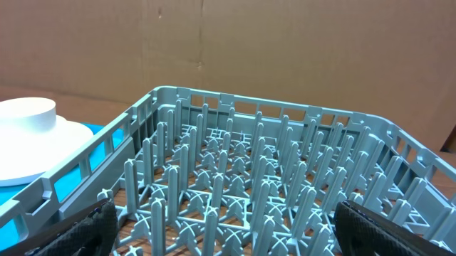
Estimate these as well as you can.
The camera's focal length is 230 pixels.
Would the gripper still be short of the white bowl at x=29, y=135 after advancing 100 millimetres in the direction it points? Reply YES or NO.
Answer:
YES
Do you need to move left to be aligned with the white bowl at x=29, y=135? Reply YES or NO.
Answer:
YES
